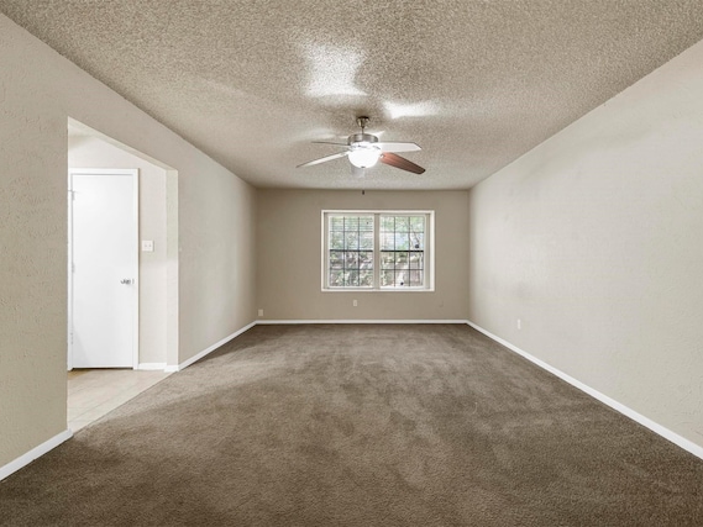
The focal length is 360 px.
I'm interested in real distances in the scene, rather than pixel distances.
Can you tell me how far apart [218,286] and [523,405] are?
3.99 metres

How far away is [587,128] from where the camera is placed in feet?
10.4

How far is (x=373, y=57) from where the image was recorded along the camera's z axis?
2312 mm

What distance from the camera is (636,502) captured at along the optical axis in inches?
66.2

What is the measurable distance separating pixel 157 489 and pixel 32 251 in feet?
5.13

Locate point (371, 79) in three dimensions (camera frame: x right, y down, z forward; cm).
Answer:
(15, -135, 260)

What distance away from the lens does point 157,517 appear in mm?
1656

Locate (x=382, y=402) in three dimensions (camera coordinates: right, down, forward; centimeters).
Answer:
(26, 117, 297)

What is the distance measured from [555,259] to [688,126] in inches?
68.2

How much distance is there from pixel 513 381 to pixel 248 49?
3561mm

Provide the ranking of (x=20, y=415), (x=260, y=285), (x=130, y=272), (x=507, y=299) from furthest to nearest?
(x=260, y=285) → (x=507, y=299) → (x=130, y=272) → (x=20, y=415)

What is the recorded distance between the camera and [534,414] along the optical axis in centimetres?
270

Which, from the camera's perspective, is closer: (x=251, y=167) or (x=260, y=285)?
(x=251, y=167)

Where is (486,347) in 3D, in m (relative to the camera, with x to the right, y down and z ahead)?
(1.87, 1.16, 4.85)

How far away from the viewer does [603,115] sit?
2946mm

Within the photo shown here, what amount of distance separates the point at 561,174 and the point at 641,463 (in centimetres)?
267

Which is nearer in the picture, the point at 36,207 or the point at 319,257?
the point at 36,207

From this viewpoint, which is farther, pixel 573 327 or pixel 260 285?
pixel 260 285

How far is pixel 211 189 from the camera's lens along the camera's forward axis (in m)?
4.79

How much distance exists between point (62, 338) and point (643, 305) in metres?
4.03

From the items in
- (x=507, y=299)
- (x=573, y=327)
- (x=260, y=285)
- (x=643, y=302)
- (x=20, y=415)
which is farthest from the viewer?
(x=260, y=285)

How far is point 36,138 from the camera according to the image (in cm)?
222

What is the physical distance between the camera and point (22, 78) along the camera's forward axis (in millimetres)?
2129
